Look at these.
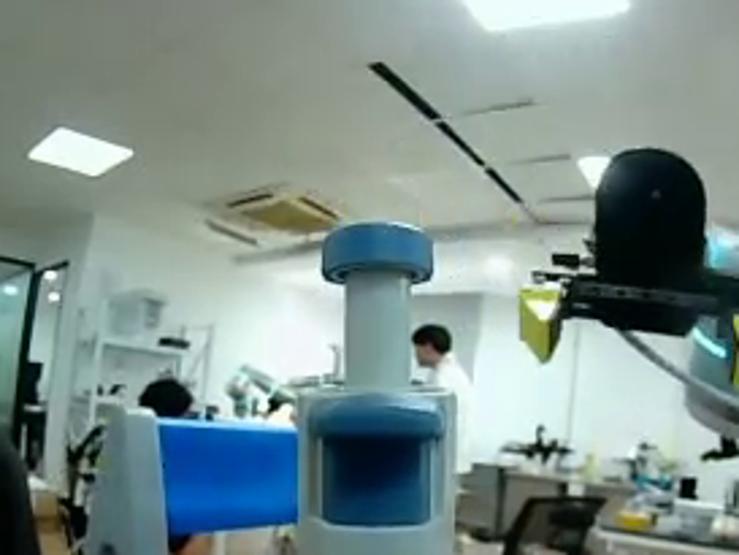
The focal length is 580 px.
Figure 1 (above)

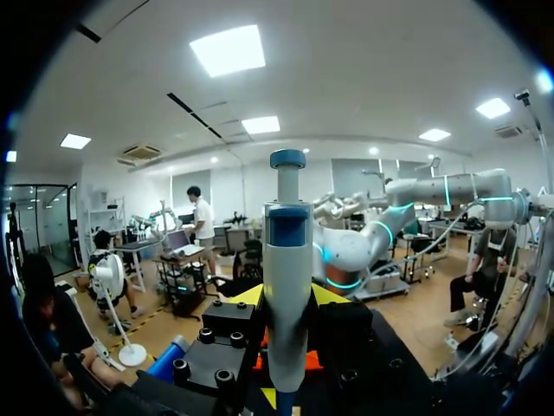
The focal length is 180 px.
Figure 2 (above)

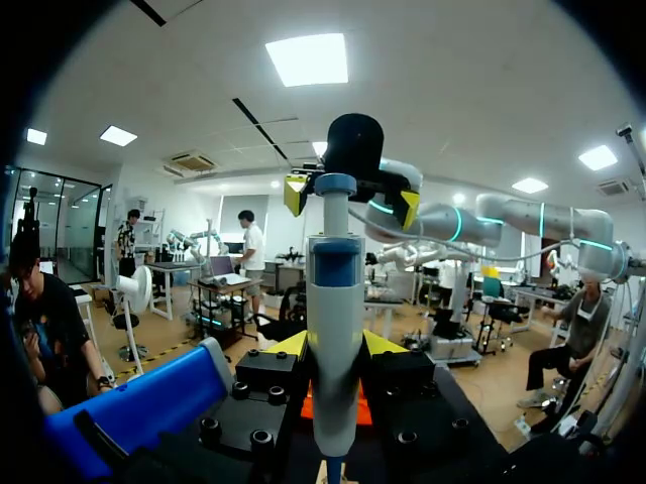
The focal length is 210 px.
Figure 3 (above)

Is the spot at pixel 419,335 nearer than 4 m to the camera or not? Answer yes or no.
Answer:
yes
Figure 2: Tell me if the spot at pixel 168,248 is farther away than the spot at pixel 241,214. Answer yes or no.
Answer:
no
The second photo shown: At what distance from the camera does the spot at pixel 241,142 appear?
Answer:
approximately 3.60 m
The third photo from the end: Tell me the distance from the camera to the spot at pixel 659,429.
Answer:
approximately 4.59 m
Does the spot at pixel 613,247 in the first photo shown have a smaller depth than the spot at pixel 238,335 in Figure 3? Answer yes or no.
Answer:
yes
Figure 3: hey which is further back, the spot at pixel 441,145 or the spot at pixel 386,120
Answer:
the spot at pixel 441,145
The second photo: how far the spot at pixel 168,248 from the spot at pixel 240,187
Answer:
approximately 3.17 m
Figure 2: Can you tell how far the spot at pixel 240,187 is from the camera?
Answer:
approximately 5.15 m
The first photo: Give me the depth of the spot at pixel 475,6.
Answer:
approximately 2.02 m
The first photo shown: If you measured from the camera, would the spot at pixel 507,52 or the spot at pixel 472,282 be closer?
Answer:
the spot at pixel 507,52
